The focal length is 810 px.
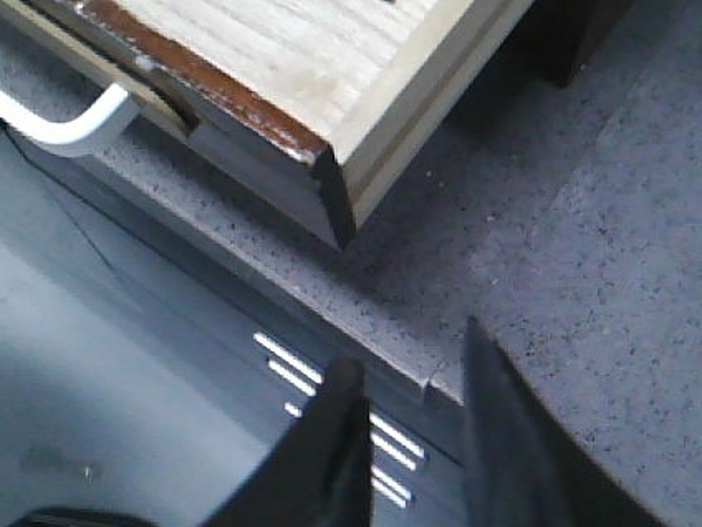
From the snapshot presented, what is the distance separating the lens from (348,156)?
0.234m

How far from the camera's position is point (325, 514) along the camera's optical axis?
77mm

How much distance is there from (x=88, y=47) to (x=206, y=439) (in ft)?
3.103

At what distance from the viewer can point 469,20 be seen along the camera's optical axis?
25.4 centimetres

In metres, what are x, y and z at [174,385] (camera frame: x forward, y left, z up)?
(1.177, 0.244, -0.167)

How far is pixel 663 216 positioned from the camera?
395mm

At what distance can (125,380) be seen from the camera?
1.182m

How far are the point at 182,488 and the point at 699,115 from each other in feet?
2.959

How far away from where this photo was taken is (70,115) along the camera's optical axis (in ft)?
1.387

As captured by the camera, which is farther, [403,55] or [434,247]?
[434,247]

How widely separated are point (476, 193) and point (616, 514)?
0.334m

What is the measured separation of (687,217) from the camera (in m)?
0.394

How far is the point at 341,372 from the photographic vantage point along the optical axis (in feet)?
0.357

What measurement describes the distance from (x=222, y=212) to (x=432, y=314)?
113 mm

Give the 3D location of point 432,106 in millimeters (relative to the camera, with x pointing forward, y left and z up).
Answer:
(280, -28, 54)

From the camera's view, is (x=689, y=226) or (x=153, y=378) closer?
(x=689, y=226)

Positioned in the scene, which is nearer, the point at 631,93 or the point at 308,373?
the point at 631,93

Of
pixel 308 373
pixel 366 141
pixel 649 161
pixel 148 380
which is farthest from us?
pixel 148 380

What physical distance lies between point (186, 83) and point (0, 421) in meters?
1.066

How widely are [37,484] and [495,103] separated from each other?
3.092 ft

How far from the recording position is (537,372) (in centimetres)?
37.0

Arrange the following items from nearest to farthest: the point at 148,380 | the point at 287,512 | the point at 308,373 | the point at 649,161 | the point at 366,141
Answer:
the point at 287,512
the point at 366,141
the point at 649,161
the point at 308,373
the point at 148,380

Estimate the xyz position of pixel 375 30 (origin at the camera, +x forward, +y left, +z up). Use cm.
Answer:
(30.2, -0.9, 8.8)
